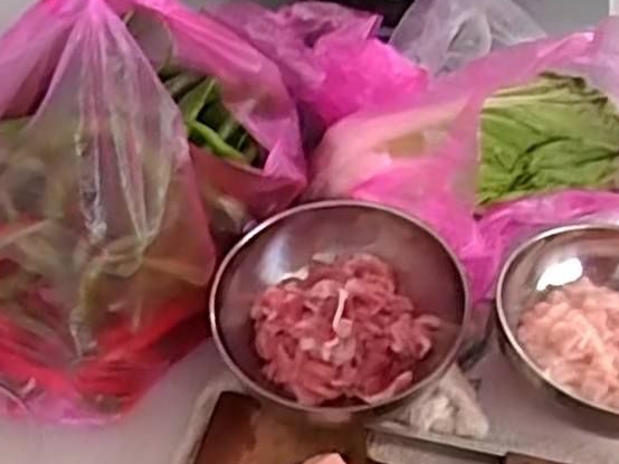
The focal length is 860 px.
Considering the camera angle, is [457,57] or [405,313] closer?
[405,313]

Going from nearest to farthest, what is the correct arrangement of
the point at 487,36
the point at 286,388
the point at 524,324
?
the point at 286,388, the point at 524,324, the point at 487,36

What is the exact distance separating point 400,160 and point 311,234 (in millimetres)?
84

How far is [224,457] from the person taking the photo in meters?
0.556

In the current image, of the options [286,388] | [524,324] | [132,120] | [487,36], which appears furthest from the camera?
[487,36]

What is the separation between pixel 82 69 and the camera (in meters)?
0.487

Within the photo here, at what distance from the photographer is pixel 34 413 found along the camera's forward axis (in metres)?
0.564

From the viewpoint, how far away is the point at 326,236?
0.621m

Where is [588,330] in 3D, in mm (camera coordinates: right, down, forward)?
(194, 69, 600)

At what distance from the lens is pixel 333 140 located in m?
0.643

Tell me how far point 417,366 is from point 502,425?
0.078 meters

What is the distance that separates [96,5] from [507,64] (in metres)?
0.278

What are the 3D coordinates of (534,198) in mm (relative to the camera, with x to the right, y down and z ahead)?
(176, -26, 672)

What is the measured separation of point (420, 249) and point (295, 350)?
0.379 feet

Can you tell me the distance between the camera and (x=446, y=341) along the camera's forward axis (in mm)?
588

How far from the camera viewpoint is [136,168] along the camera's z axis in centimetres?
51.0

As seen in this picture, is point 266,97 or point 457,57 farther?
point 457,57

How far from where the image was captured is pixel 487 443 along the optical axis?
23.09 inches

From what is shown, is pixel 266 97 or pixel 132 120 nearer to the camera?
pixel 132 120

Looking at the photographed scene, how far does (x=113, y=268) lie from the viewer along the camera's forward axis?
0.517 m

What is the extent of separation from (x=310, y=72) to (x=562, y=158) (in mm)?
214

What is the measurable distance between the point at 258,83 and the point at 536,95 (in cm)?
22.2

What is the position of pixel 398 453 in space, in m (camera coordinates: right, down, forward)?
(0.061, 0.152, 0.588)
